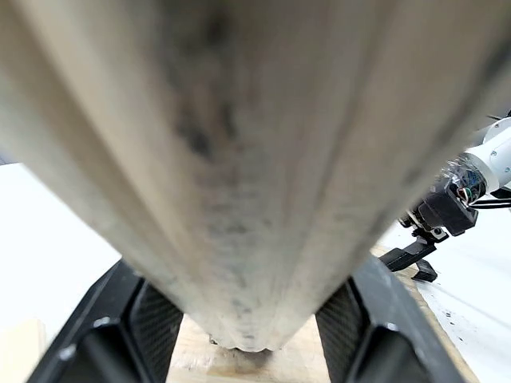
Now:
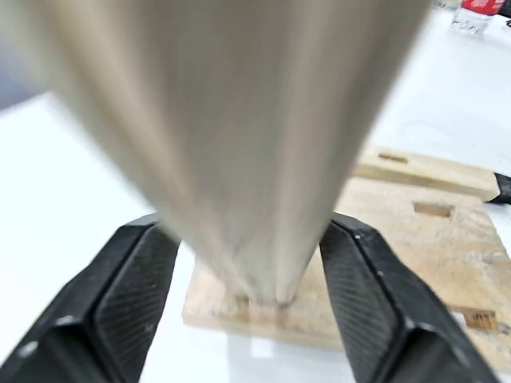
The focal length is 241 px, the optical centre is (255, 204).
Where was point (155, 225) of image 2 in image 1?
moved
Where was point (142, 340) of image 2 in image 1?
on the gripper
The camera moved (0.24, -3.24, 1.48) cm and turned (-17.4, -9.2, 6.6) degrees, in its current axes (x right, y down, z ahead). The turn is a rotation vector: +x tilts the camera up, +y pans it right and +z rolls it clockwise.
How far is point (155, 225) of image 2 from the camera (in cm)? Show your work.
In image 1: it moved, so can't triangulate
Depth: about 7.5 cm
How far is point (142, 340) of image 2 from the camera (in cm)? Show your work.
In image 1: it moves with the camera, so can't triangulate
Depth: about 6.7 cm
